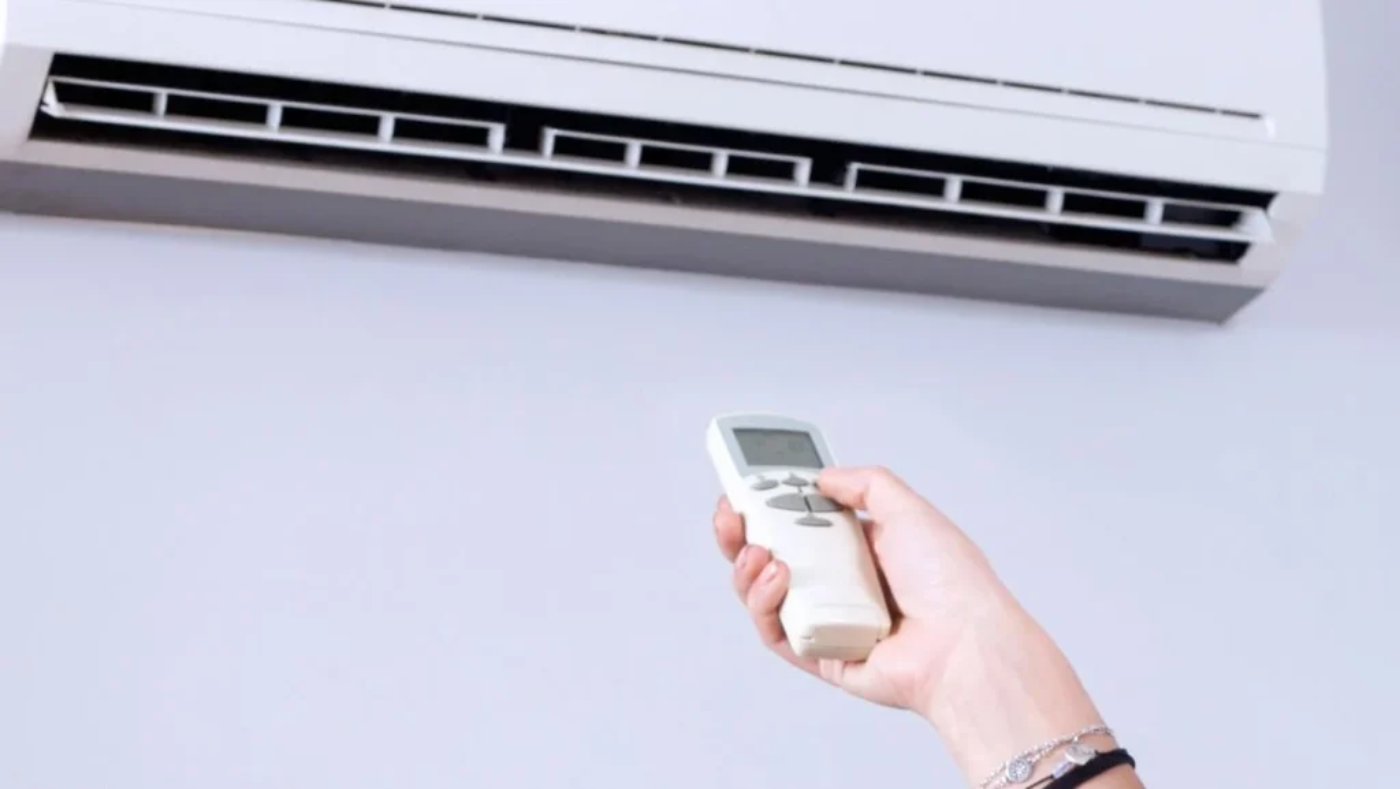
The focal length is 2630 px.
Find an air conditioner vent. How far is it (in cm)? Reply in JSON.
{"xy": [640, 157], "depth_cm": 145.4}
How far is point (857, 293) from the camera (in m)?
1.56
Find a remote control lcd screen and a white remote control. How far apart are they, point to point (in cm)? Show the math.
Remote control lcd screen: at (777, 447), depth ≈ 122.6 cm
White remote control: at (801, 531), depth ≈ 115.8 cm
Gap across the image ≈ 3.7 cm
Depth gap = 122.6 − 115.8 = 6.8 cm
Straight-line distance = √(gap across the image² + depth gap²) = √(3.7² + 6.8²) = 7.7 cm
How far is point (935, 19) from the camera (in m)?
1.44
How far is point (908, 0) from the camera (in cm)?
143.9
